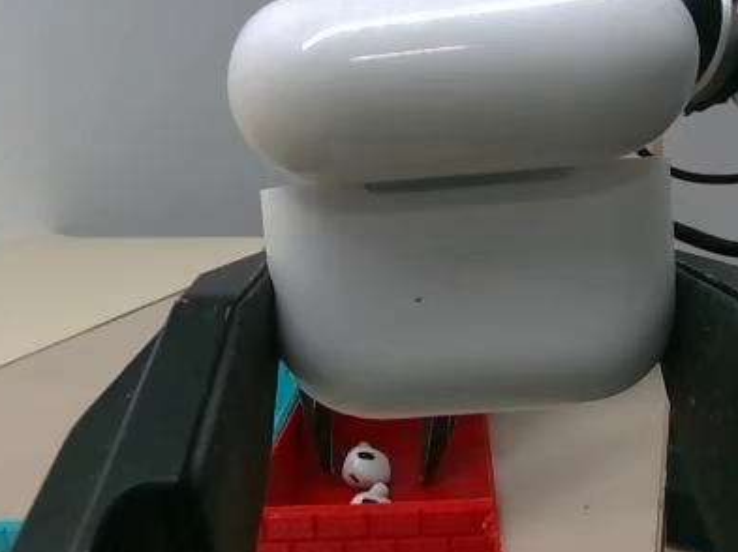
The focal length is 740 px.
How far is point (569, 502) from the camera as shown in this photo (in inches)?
9.61

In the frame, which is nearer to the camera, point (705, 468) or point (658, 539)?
point (705, 468)

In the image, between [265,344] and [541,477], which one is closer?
[265,344]

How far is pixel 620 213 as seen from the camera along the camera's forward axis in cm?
8.2

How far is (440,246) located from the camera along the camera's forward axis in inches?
3.33

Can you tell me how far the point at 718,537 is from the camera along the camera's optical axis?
0.076 m

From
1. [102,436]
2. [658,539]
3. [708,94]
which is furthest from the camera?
[708,94]

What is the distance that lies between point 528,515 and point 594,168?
0.183 metres

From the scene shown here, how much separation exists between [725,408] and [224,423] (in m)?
0.050

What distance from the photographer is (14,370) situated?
440 millimetres

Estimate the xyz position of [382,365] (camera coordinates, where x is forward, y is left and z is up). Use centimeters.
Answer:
(8.7, -0.2, -1.0)

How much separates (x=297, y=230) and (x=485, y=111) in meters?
0.026

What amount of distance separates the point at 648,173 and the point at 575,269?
1.4 cm

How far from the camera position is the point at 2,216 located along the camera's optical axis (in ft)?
2.819

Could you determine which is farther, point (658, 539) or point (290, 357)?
point (658, 539)

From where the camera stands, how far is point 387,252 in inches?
3.35

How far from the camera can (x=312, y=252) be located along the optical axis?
0.086m

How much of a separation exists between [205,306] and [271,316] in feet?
0.042

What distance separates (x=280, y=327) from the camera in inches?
3.64

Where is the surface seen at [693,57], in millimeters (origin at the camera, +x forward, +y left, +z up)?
(76, -34, 23)

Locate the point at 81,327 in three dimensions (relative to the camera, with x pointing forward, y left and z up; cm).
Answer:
(51.8, 19.7, -3.5)

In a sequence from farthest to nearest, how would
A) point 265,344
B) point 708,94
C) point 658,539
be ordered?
point 708,94
point 658,539
point 265,344

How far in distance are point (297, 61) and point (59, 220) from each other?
37.06 inches
